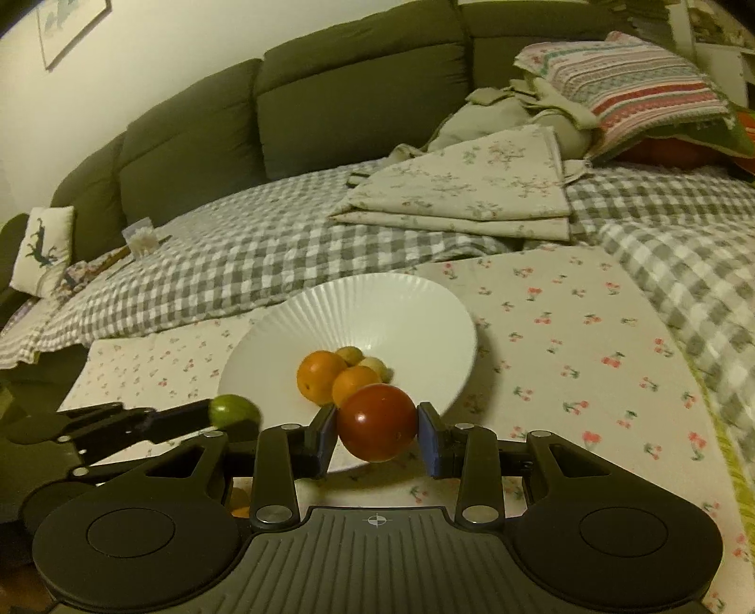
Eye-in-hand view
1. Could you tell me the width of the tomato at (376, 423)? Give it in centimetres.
Approximately 3.1cm.
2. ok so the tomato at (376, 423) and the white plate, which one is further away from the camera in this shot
The white plate.
